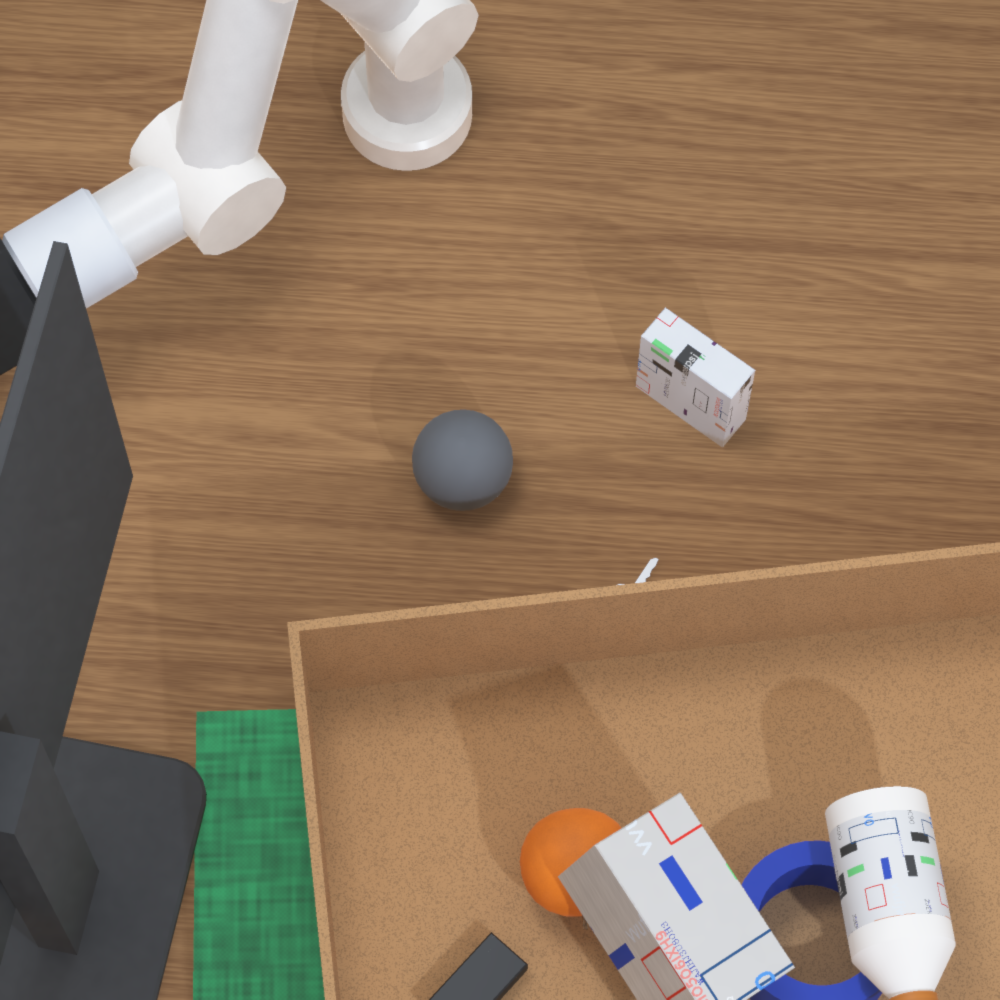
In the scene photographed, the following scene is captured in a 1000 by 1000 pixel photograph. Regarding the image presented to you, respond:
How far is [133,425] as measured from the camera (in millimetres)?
2034

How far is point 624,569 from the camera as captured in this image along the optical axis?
1996mm

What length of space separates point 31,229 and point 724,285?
0.48m

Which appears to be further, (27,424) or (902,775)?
(902,775)

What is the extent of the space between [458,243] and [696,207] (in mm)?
168

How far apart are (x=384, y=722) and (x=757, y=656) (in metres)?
0.25

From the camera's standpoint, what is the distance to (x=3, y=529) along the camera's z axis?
1593 millimetres

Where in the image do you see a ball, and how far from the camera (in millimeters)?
[462,460], 1956 millimeters

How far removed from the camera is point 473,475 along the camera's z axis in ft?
6.42

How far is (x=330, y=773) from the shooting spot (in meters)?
1.94

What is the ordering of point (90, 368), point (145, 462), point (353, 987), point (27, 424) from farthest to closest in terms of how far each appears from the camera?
point (145, 462) > point (353, 987) > point (90, 368) > point (27, 424)

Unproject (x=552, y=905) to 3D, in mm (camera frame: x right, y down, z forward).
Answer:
(32, 250, 1860)

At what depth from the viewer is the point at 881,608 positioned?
194.2 centimetres

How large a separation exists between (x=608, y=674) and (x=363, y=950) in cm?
24.1

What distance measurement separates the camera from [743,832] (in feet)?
6.31

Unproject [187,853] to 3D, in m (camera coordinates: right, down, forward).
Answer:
(-0.198, 0.224, 1.910)

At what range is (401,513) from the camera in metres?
2.01

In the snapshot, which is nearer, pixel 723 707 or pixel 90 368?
pixel 90 368
